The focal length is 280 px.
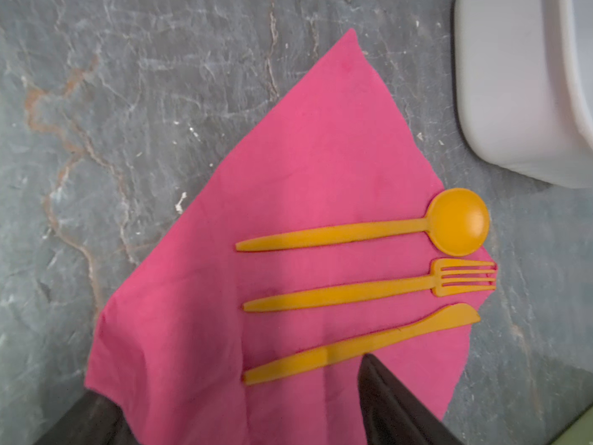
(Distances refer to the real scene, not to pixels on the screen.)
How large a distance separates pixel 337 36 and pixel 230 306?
15.1 centimetres

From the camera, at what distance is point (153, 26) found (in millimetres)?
105

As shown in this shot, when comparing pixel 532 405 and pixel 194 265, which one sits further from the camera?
pixel 532 405

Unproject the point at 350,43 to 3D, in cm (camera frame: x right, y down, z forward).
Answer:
(3.0, -9.7, 16.9)

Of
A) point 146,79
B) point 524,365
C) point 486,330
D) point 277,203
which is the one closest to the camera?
point 146,79

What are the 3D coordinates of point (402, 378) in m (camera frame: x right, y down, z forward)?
(0.059, 0.084, 0.179)

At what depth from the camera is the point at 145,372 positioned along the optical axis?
8.8cm

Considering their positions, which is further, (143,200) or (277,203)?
(277,203)

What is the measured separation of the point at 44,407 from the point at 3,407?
0.034ft

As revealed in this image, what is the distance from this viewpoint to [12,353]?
2.92 inches

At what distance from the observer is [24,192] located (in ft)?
0.254

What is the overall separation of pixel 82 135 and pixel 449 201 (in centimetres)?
20.5

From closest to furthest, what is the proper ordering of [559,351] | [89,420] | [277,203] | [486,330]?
[89,420], [277,203], [486,330], [559,351]

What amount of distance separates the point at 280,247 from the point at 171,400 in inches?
2.74

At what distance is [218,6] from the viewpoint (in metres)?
0.123

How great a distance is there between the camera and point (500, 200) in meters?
0.271

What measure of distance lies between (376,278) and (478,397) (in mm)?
136

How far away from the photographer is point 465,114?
22.5 cm

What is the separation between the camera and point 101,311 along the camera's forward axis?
0.289 feet

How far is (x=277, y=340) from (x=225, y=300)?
3.3 centimetres

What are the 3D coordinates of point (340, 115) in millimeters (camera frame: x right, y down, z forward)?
(23, -55, 160)

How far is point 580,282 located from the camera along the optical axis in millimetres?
365

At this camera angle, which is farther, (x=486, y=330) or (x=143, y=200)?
(x=486, y=330)
